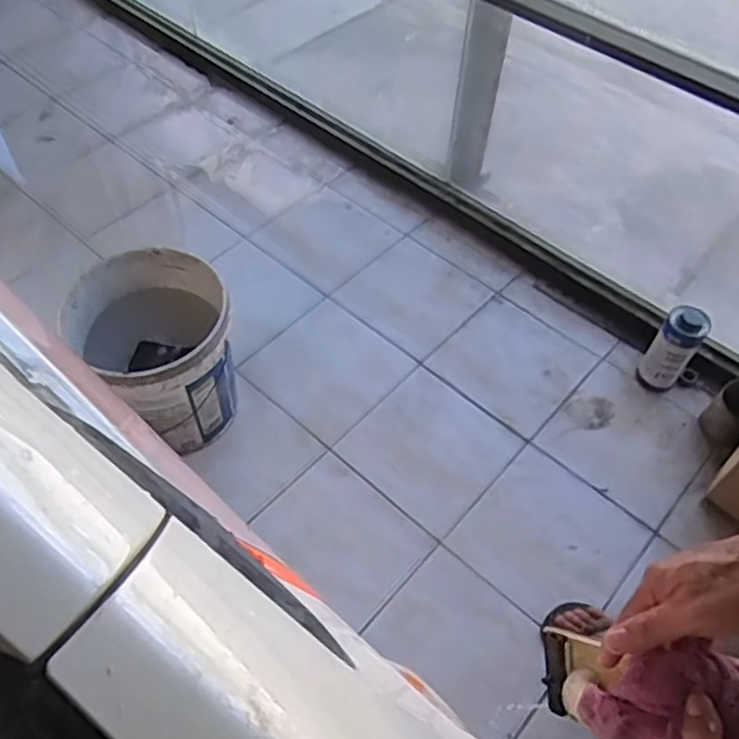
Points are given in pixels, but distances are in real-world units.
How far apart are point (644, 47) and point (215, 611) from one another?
129.2 centimetres

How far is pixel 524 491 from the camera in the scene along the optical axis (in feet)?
4.542

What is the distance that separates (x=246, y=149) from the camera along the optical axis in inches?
84.70

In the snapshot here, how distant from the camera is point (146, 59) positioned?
7.992ft

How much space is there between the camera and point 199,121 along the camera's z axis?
218.6cm

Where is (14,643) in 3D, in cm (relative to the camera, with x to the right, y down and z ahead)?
(-9.3, 7.2, 17.7)

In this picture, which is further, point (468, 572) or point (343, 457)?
point (343, 457)

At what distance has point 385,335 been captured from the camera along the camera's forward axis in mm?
1646

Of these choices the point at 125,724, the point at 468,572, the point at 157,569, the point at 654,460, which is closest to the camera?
the point at 125,724

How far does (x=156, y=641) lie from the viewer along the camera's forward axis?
0.205 metres

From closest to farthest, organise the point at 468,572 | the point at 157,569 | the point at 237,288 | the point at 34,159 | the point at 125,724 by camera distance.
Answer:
the point at 125,724 → the point at 157,569 → the point at 468,572 → the point at 237,288 → the point at 34,159

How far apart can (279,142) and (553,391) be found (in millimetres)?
1182

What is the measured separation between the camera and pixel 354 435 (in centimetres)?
145.8

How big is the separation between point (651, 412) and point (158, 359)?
3.479ft

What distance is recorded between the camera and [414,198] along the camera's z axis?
188.2 cm

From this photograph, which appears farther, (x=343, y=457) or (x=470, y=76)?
(x=470, y=76)

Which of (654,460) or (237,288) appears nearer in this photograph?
(654,460)

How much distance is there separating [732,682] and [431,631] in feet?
2.540

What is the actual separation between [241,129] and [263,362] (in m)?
0.988

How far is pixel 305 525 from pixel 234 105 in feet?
4.828

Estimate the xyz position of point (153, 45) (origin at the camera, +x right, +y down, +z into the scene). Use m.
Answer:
(-0.777, -1.165, 2.425)

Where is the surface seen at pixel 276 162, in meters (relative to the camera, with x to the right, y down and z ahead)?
(-0.287, -0.638, 2.071)

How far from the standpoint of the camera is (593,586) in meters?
1.259
